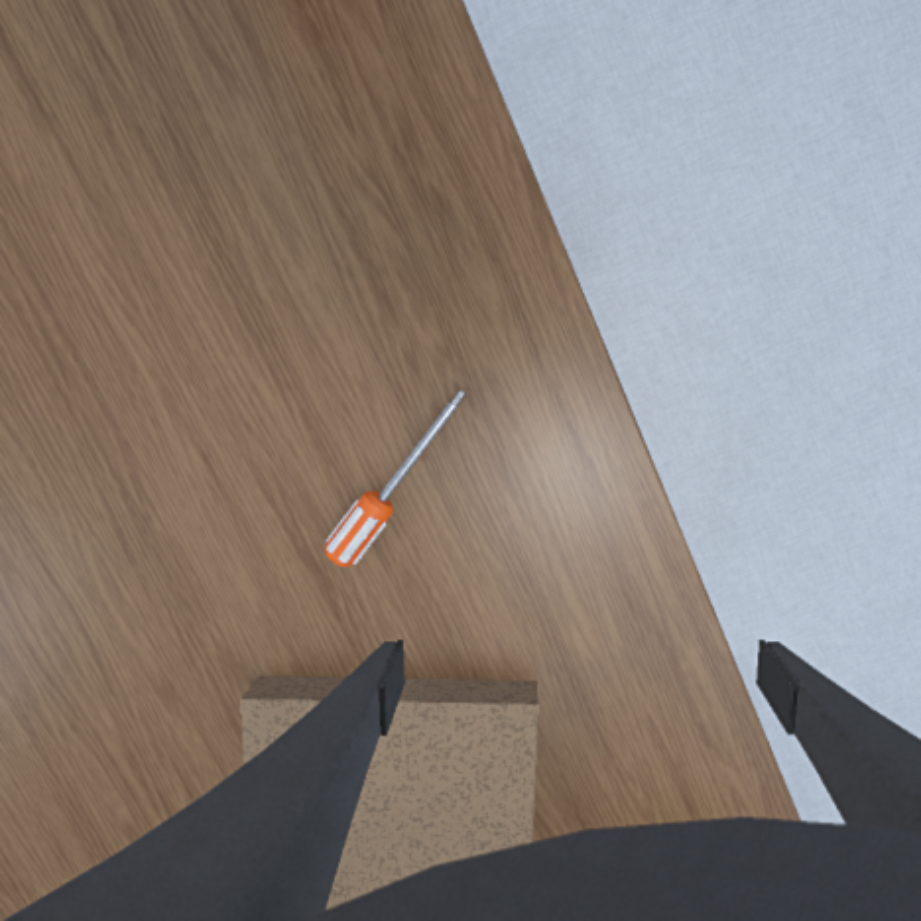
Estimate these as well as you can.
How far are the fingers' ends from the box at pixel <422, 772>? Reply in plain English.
The gap is 35.4 cm.
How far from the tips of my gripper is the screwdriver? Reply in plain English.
Around 30.6 cm, I'd say.
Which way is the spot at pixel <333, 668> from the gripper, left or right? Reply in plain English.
Hmm, left.
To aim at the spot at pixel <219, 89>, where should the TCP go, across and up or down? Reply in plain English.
It needs 19.2 cm to the left and 19.7 cm up.
